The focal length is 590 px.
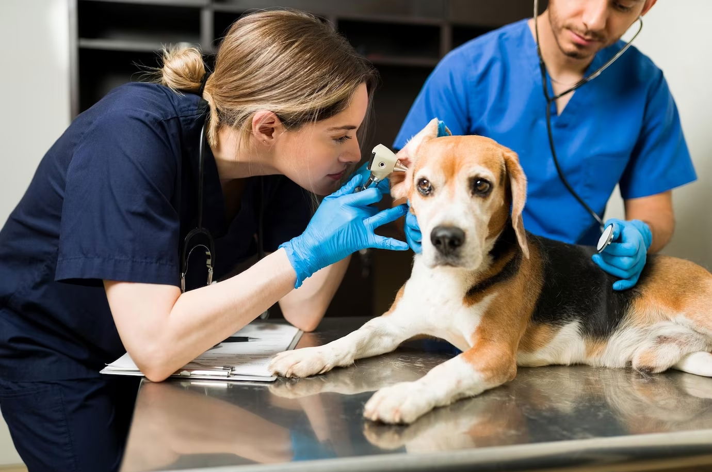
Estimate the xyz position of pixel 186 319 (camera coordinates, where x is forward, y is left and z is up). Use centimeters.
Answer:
(111, 32, -16)

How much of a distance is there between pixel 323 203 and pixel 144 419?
0.59 m

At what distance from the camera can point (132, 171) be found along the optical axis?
1.14 metres

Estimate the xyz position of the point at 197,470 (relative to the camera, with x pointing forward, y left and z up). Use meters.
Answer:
(0.76, 0.20, -0.30)

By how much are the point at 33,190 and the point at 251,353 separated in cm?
64

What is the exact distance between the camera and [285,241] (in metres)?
1.72

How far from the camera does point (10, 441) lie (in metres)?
2.80

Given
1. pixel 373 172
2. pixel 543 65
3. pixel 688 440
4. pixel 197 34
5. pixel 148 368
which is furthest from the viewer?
pixel 197 34

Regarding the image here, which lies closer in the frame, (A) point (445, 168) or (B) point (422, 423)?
(B) point (422, 423)

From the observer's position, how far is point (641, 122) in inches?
72.1

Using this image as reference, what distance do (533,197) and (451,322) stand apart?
0.76 meters

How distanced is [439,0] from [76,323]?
3003 millimetres

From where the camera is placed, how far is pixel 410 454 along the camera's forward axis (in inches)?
31.8

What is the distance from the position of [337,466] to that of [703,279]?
41.3 inches

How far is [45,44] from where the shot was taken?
9.98ft

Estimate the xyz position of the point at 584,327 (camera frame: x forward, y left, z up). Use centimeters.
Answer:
(136, -53, -21)

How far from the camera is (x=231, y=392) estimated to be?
1.08 metres

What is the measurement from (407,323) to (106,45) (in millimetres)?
2552

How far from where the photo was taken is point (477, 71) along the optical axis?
1892 millimetres

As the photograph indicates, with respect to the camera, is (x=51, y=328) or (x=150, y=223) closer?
(x=150, y=223)

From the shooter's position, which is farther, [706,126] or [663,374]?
[706,126]

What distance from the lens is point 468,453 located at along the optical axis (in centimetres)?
82

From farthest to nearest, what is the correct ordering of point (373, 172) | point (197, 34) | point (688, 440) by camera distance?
point (197, 34) > point (373, 172) > point (688, 440)
